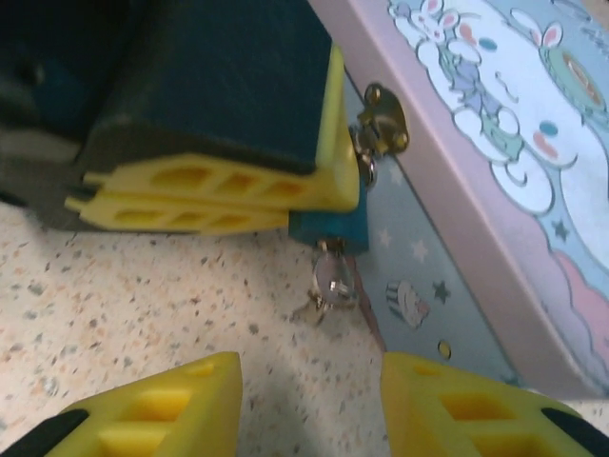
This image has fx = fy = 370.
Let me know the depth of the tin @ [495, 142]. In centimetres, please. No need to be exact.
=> 10 centimetres
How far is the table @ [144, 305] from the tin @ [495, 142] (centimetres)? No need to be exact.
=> 12 centimetres
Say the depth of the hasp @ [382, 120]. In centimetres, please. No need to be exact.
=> 11 centimetres
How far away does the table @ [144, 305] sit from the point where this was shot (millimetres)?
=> 125 millimetres
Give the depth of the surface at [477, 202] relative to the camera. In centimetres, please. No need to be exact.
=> 9 centimetres
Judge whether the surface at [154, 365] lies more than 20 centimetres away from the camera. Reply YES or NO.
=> NO
